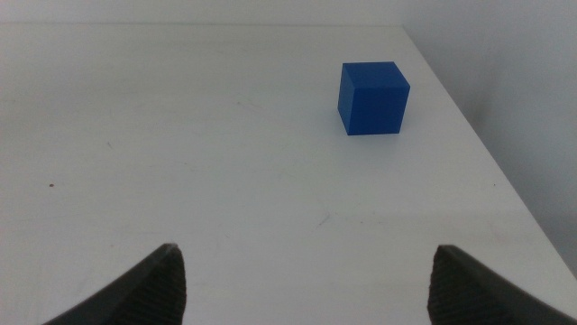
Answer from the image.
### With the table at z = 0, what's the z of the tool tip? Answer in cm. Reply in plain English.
The drop is 12 cm.

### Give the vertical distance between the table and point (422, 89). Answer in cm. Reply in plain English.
Its height is 0 cm.

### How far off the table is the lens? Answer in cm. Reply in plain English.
It's 22 cm up.

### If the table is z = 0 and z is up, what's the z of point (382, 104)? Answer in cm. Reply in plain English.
Its height is 3 cm.

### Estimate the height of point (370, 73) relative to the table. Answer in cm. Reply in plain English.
It's 5 cm up.

